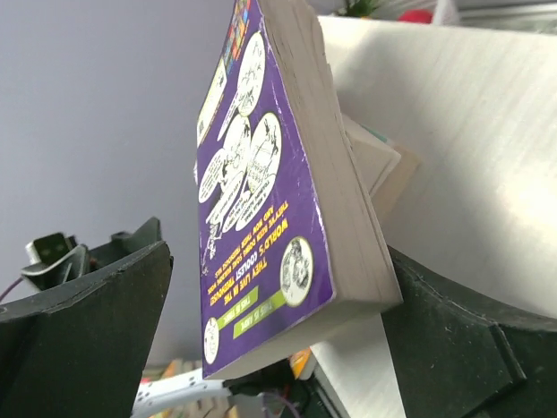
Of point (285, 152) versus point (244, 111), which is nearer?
point (285, 152)

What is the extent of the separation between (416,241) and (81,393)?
0.14 meters

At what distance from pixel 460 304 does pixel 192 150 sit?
0.78 meters

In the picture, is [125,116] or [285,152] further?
[125,116]

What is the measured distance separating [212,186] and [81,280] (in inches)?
5.01

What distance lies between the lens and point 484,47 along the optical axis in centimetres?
15.7

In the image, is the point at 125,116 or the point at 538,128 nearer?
the point at 538,128

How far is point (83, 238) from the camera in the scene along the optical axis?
78.0cm

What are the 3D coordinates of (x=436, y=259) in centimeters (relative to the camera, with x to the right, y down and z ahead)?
(7.2, 2.3, 15.8)

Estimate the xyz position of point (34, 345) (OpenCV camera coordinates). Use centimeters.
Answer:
(-4.8, 2.7, 7.0)

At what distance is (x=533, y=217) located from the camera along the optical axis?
0.421 ft

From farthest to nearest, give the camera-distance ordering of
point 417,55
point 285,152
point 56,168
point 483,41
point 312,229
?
point 56,168, point 417,55, point 483,41, point 285,152, point 312,229

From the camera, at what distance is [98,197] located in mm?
759

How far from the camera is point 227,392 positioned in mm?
703

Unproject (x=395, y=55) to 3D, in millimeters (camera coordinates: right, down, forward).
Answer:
(69, -90, 204)

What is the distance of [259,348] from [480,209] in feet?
0.35

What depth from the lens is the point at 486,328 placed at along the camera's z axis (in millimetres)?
65

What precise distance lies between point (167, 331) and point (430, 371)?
999 mm

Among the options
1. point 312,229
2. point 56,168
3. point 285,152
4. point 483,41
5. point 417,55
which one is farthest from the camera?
point 56,168

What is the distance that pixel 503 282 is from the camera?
13.3 centimetres

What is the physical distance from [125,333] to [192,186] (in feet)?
2.47

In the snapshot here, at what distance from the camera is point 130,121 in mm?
724

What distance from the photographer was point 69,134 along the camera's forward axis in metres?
0.69
